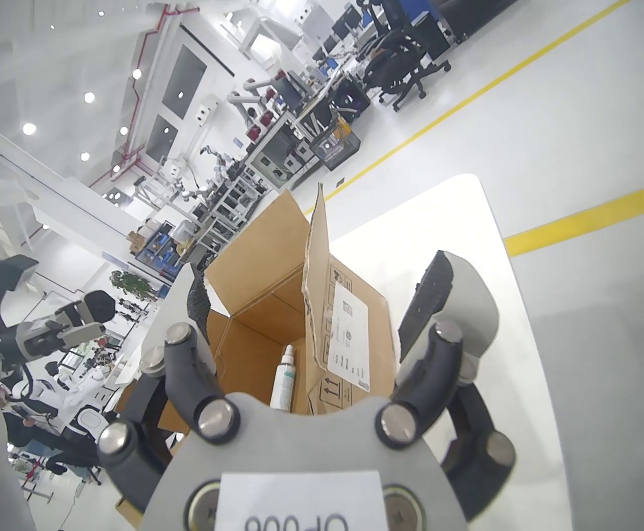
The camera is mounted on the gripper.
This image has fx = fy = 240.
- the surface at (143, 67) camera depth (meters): 5.0
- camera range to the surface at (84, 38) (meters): 3.4
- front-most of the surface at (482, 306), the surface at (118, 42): surface at (482, 306)
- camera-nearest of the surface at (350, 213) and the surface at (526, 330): surface at (526, 330)
